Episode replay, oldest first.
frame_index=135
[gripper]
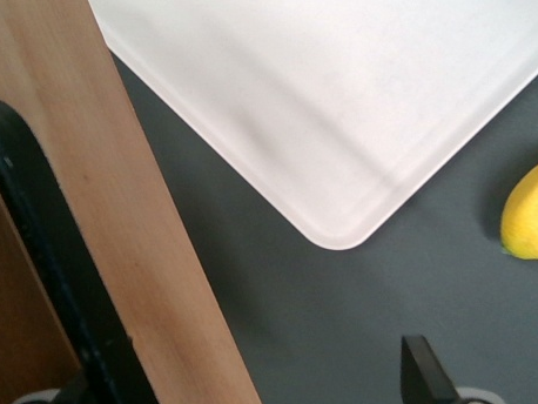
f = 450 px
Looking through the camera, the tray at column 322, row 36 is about 0.333 m away.
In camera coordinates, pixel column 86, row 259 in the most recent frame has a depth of 0.116 m.
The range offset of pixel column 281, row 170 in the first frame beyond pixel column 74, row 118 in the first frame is 0.194 m.
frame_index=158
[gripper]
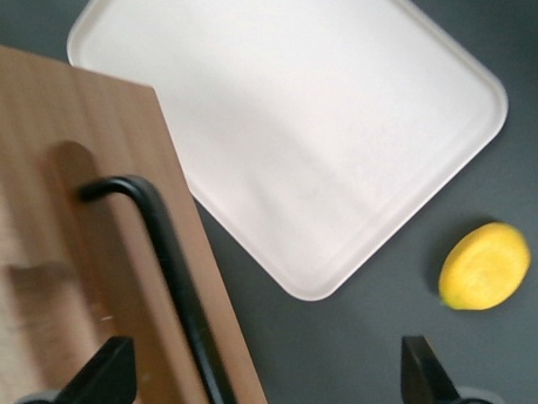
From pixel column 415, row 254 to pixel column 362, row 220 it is 0.058 m.
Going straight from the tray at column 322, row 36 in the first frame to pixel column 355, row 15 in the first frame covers 0.028 m.
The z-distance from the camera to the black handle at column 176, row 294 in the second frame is 0.184 m.
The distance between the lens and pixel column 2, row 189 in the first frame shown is 0.107 m.
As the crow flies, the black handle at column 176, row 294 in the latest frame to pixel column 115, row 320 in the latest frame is 0.028 m.
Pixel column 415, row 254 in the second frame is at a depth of 0.418 m.
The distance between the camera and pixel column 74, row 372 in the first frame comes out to 0.145 m.
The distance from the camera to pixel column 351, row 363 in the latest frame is 0.450 m.
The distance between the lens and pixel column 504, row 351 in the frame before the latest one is 0.353 m.
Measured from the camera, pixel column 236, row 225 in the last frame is 0.462 m away.
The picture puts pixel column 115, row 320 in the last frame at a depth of 0.188 m.
